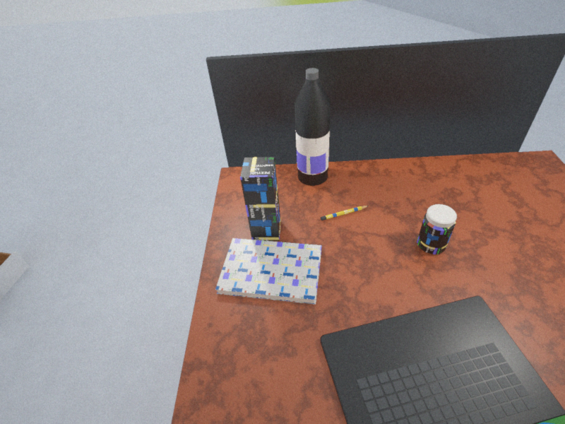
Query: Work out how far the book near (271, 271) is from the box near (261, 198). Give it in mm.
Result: ~162 millimeters.
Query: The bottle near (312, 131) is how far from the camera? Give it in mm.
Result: ~893 millimeters.
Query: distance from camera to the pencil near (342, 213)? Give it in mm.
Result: ~922 millimeters.
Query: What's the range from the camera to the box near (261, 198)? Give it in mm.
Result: ~781 millimeters.
